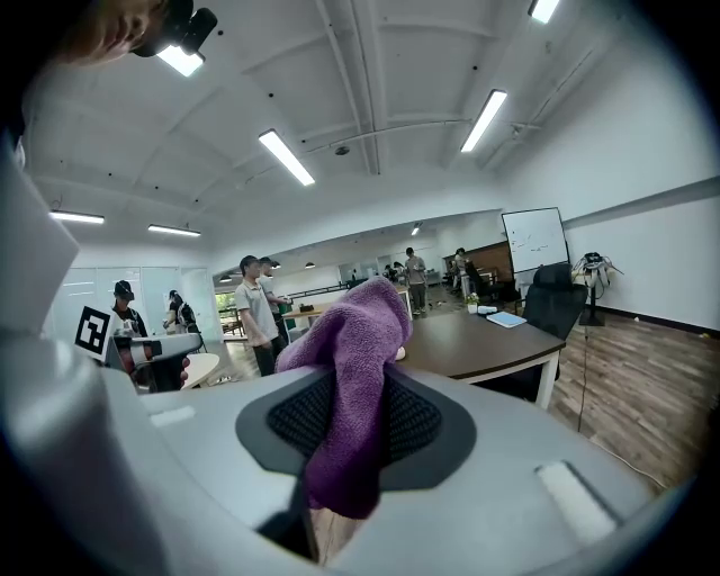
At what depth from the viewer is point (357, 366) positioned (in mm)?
92

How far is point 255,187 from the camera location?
335.7cm

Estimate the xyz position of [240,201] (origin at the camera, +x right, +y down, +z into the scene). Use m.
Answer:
(-3.106, -2.058, 3.655)

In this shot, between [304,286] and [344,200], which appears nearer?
[344,200]

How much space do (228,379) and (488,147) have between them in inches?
253.05

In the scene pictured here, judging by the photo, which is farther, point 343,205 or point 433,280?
point 433,280

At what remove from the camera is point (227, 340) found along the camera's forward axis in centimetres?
436.0

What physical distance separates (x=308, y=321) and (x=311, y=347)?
3975mm

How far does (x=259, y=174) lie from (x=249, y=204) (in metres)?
2.44

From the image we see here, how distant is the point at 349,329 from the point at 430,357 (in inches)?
30.21

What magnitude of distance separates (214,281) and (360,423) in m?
6.37

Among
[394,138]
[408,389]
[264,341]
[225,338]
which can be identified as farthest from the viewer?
[225,338]

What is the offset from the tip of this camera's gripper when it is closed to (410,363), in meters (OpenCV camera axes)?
(0.232, 0.319, 0.600)

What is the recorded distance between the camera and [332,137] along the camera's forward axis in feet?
7.94

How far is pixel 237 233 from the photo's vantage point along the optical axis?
13.416 feet

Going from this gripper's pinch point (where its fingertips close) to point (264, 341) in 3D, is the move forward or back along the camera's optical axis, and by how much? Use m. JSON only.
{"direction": "forward", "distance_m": 1.344}

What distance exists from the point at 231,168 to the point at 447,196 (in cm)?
452.7

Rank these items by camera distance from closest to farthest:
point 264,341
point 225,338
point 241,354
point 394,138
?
point 264,341
point 394,138
point 241,354
point 225,338

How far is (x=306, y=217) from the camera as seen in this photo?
3776mm

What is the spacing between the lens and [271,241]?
395.4 centimetres

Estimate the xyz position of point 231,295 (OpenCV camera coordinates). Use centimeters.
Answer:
(-420.6, 46.0, 479.1)

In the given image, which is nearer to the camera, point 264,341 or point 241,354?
point 264,341

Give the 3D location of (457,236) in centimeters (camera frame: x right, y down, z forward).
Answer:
(322.1, -147.5, 511.5)

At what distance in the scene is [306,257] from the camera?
5.68m

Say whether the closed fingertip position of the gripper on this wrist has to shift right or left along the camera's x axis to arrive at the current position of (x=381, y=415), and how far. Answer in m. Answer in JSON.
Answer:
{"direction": "right", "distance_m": 0.020}

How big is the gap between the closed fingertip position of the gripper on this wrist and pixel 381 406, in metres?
0.04

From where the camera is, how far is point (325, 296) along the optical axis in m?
3.75
